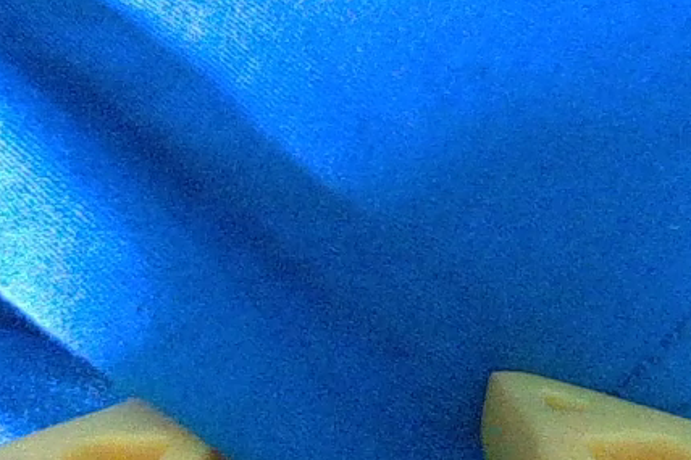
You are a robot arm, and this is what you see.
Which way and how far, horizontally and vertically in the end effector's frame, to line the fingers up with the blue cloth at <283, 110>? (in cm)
1.1cm to the left and 4.3cm up
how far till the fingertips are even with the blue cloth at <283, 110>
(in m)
~0.007m
